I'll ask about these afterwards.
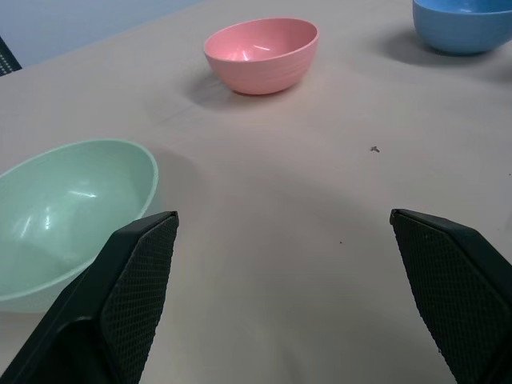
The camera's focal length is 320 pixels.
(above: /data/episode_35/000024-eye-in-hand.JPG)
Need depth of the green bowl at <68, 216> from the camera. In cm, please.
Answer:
Approximately 26 centimeters.
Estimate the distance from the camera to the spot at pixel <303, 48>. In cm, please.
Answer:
Approximately 31 centimeters.
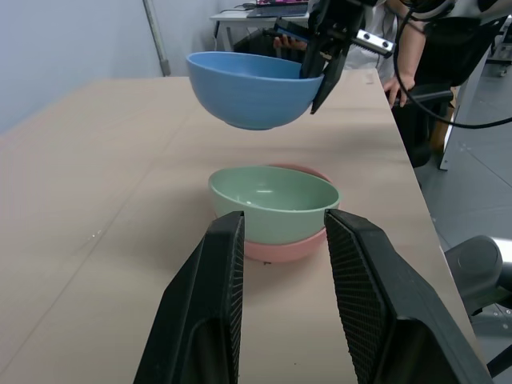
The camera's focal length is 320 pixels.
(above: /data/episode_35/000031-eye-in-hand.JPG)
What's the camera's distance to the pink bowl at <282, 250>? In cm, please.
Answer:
Approximately 28 centimeters.
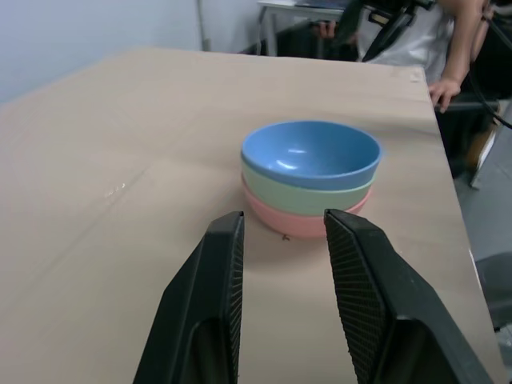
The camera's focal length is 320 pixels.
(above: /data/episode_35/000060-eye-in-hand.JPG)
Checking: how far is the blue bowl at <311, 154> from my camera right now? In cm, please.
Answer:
Approximately 35 centimeters.
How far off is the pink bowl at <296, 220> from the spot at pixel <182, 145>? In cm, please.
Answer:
Approximately 26 centimeters.
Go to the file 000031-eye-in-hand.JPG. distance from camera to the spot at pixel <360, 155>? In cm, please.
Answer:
Approximately 47 centimeters.
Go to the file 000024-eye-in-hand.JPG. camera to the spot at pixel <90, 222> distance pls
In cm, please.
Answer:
Approximately 25 centimeters.
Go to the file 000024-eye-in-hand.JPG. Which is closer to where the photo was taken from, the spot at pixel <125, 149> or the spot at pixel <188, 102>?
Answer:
The spot at pixel <125, 149>.
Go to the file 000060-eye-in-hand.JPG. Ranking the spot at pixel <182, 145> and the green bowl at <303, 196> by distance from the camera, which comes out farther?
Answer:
The spot at pixel <182, 145>.
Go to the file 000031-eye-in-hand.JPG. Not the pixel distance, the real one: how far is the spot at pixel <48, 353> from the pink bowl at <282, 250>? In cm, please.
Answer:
Approximately 23 centimeters.
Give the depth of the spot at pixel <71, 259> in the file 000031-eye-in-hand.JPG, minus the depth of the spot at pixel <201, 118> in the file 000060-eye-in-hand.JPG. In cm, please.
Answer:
-19 centimeters.
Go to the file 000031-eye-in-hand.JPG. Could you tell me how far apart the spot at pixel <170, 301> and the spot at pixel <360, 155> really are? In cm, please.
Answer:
Approximately 45 centimeters.
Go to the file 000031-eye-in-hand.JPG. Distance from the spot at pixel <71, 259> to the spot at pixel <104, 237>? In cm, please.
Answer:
Approximately 4 centimeters.
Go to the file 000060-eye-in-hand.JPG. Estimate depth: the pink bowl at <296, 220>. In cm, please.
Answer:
Approximately 28 centimeters.
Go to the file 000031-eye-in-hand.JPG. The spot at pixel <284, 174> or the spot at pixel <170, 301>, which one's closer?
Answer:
The spot at pixel <170, 301>.
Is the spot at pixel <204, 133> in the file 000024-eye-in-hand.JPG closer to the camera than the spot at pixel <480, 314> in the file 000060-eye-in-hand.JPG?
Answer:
No.
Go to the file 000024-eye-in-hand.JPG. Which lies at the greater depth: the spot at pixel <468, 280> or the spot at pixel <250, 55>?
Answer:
The spot at pixel <250, 55>.
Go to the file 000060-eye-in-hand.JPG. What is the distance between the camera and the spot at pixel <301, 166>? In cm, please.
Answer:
Approximately 35 centimeters.
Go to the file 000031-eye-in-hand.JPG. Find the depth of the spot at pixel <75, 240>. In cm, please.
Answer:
Approximately 38 centimeters.
